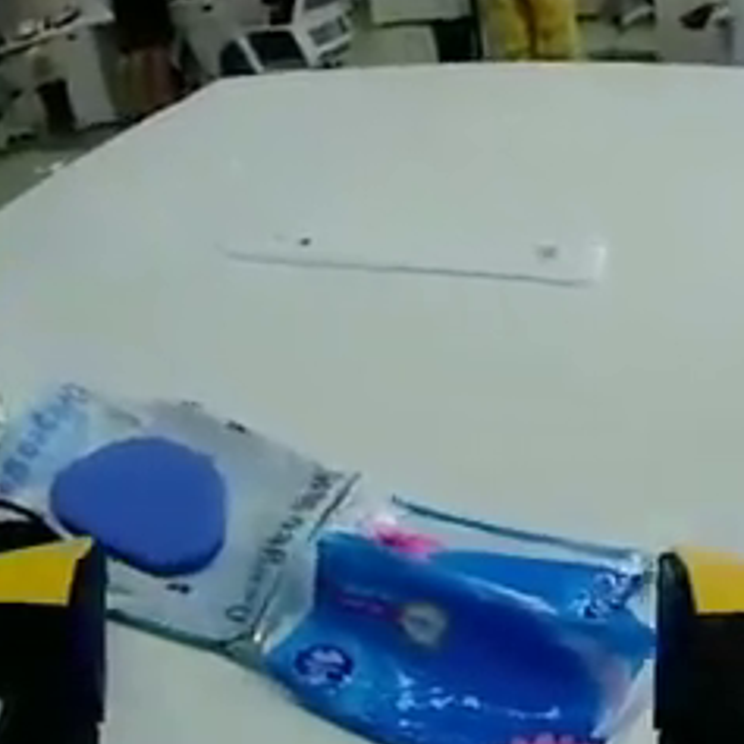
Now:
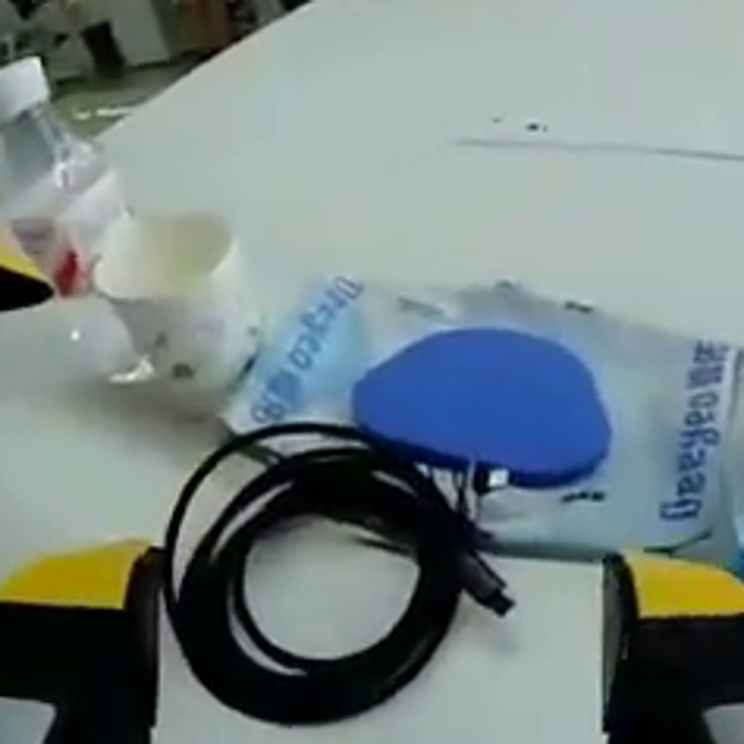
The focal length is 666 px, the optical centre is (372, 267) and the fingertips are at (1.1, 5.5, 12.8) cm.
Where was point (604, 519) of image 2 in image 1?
[186, 609]
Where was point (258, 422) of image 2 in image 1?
out of view
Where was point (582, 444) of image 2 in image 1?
[193, 545]
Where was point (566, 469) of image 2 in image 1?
[174, 564]
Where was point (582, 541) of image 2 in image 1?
[168, 623]
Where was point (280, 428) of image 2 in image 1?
out of view
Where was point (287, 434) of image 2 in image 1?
out of view
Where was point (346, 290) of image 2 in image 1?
[77, 396]
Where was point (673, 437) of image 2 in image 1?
[259, 552]
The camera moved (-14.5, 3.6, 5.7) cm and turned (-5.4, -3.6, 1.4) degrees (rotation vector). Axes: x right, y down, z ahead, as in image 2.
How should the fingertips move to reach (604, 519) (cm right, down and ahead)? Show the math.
In image 1: (186, 609)
Lens distortion: too large to triangulate
Depth by eye ≈ 21.6 cm
Right of the camera ≈ 8.3 cm
Down from the camera ≈ 9.0 cm
Offset = (right, down, depth) - fingertips = (8.3, 9.0, 21.6) - (1.1, 5.5, 12.8) = (7.2, 3.5, 8.8) cm
Between the fingers? no
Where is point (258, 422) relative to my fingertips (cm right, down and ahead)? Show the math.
In image 1: out of view, so can't triangulate
Depth by eye ≈ 28.7 cm
Right of the camera ≈ -5.1 cm
Down from the camera ≈ 6.9 cm
Offset = (right, down, depth) - fingertips = (-5.1, 6.9, 28.7) - (1.1, 5.5, 12.8) = (-6.2, 1.4, 15.9) cm
Between the fingers? no
